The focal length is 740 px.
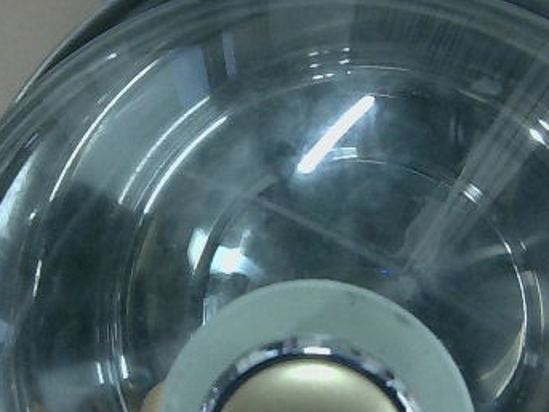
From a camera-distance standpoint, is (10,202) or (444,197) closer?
(10,202)

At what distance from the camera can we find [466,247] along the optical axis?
27.0cm

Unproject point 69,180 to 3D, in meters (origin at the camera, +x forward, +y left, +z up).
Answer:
(0.234, 0.065, 0.008)

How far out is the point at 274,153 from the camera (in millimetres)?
268

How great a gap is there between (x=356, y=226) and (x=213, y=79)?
8.0 cm

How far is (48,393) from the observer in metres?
0.236

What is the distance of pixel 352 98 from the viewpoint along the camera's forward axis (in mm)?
253

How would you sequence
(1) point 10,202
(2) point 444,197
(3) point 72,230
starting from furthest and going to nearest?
(2) point 444,197
(3) point 72,230
(1) point 10,202

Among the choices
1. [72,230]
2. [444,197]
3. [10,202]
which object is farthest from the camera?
[444,197]

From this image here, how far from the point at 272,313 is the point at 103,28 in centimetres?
10.6

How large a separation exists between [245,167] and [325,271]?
0.049 m

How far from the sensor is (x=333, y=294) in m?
0.165

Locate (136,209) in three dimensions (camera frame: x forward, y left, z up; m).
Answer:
(0.260, 0.049, -0.001)

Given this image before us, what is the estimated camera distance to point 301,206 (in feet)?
0.916

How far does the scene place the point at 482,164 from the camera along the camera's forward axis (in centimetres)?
25.7

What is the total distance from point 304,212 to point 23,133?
110 millimetres

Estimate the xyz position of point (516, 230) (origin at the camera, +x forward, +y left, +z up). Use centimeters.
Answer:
(26.2, -8.5, -0.8)

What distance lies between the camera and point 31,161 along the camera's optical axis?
0.221m

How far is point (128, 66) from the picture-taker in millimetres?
221

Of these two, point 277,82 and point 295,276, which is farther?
point 295,276

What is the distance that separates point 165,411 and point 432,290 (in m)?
0.137

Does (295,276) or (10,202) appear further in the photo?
(295,276)
